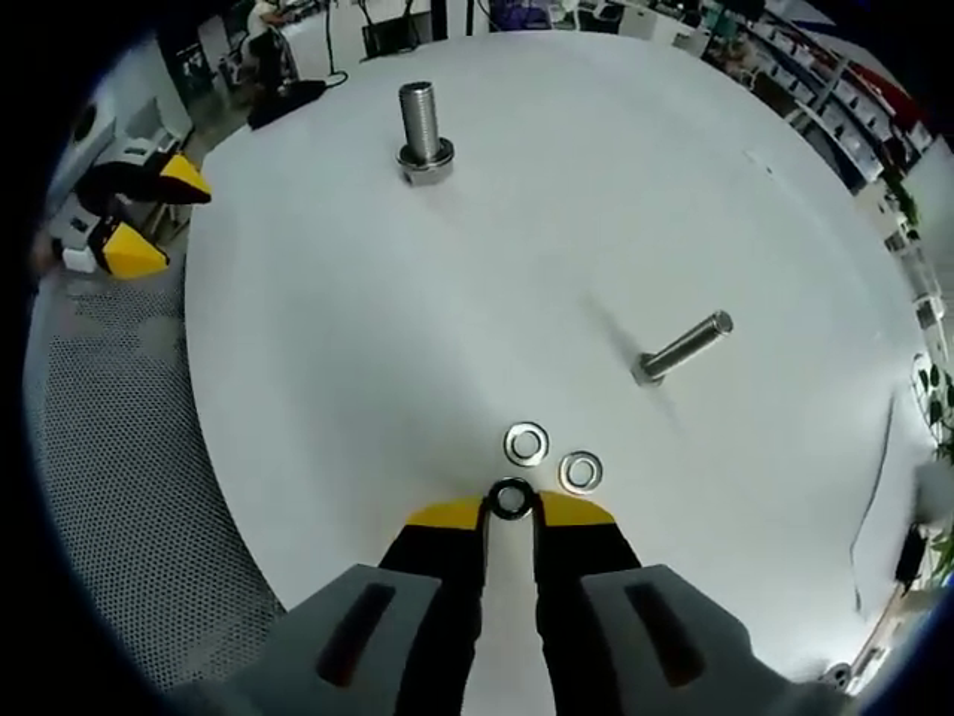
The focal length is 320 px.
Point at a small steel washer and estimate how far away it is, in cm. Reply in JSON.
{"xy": [525, 428], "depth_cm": 13.4}
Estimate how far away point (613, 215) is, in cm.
17.5
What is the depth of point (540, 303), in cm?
15.3
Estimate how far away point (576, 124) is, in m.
0.211
